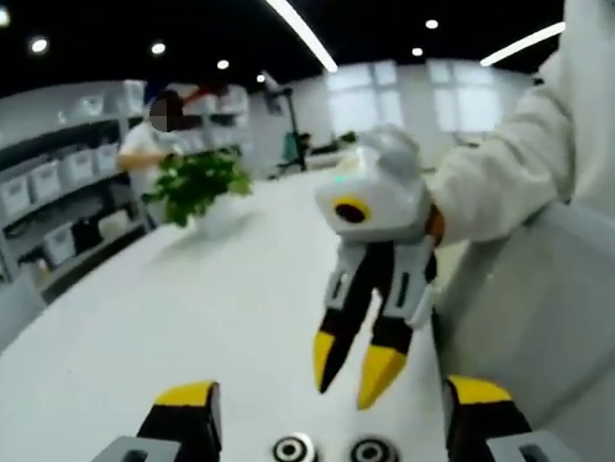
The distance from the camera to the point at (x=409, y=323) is 6 in.
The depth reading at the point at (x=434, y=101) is 158 in.
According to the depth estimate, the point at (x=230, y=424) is 8 in from the camera.
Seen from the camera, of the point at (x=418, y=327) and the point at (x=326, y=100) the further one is the point at (x=326, y=100).
